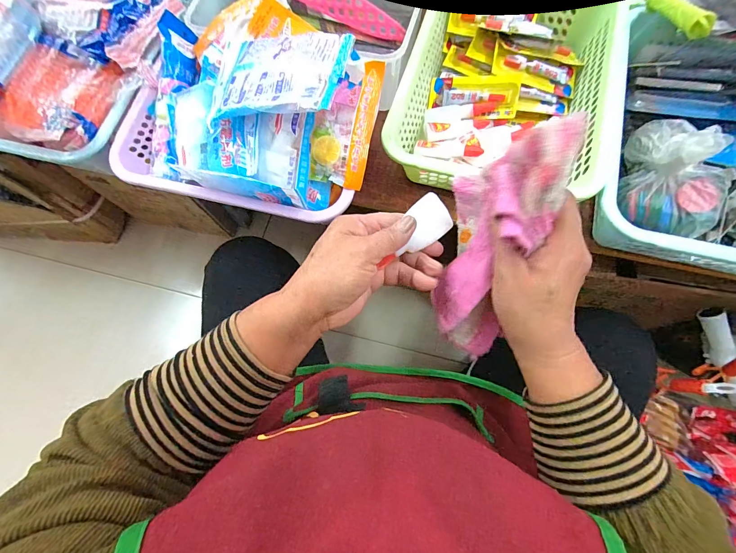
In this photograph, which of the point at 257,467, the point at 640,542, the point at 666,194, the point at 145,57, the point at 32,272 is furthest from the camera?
the point at 32,272

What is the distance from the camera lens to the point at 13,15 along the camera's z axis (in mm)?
405

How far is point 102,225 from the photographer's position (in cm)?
93.2

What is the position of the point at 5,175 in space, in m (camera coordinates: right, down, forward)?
(-0.744, -0.207, 0.708)

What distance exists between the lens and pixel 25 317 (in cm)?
103.1

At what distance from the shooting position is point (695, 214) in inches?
14.25

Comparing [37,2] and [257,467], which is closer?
[257,467]

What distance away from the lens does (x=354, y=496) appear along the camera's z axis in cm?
17.0

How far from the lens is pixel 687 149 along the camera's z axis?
342mm

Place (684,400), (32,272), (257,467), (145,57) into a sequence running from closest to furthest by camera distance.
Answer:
(257,467)
(145,57)
(684,400)
(32,272)

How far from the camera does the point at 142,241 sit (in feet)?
3.313

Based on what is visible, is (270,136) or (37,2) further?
(37,2)

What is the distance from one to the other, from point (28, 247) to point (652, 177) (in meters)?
1.457

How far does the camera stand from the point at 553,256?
261 millimetres

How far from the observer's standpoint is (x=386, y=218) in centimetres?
30.4

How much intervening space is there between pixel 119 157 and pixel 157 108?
0.082 meters

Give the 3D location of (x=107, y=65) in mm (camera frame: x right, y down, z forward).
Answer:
(-331, -268, 439)

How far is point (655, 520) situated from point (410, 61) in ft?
1.683

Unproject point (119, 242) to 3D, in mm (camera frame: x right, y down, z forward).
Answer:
(-714, -99, 994)

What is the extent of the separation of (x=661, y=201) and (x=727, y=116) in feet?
0.641

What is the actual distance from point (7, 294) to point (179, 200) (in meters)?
0.661

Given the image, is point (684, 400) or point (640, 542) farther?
point (684, 400)

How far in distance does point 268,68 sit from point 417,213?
0.743 feet
